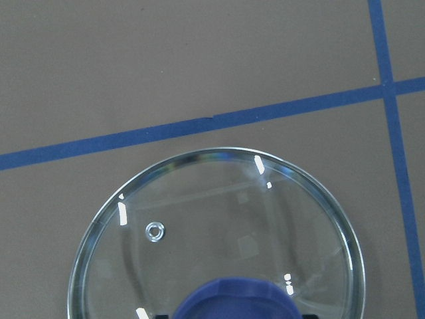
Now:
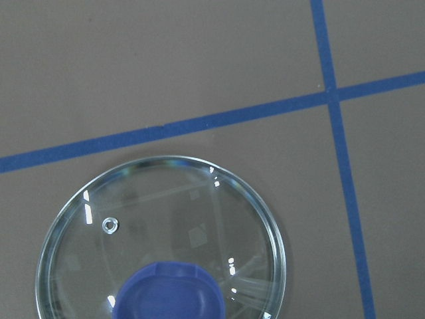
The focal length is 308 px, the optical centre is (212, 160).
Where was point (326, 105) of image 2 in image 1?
[382, 99]
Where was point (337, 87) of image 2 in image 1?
[394, 80]
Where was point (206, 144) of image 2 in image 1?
[256, 138]
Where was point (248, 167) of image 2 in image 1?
[299, 163]
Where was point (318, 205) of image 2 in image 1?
[371, 205]
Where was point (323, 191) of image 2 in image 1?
[376, 190]
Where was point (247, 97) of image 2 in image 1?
[299, 89]
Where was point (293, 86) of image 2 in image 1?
[347, 78]
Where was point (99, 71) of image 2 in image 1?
[149, 61]
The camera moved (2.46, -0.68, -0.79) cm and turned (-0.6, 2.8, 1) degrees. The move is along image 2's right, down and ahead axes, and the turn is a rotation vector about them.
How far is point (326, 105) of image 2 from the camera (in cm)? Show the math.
Match in image 1: (382, 99)
Lens distortion: small
Corrected for the turn = (382, 99) rotated by (0.6, -2.8, -1) degrees = (362, 94)
Shift in x = 362 - 326 = 36 px
Pixels from centre = 362 - 212 = 150 px
Depth = (focal length * move right - pixels from centre * move ahead) / shift = (308 * 2.46 - 150 * (-0.79)) / 36 = (757.68 - (-118.5)) / 36 = 876.18 / 36 = 24.3 cm
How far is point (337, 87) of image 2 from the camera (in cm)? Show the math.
Match in image 1: (394, 80)
Lens distortion: small
Corrected for the turn = (394, 80) rotated by (0.6, -2.8, -1) degrees = (373, 76)
Shift in x = 373 - 337 = 36 px
Pixels from centre = 373 - 212 = 161 px
Depth = (focal length * move right - pixels from centre * move ahead) / shift = (308 * 2.46 - 161 * (-0.79)) / 36 = (757.68 - (-127.19)) / 36 = 884.87 / 36 = 24.6 cm
